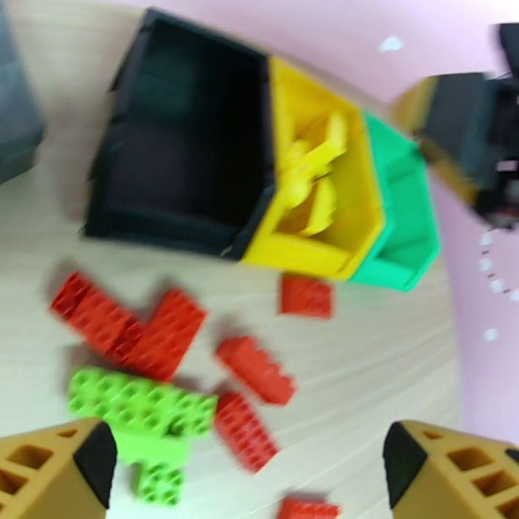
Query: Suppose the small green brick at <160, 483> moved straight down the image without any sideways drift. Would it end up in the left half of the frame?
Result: yes
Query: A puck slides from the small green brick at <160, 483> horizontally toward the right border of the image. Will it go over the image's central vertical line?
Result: yes
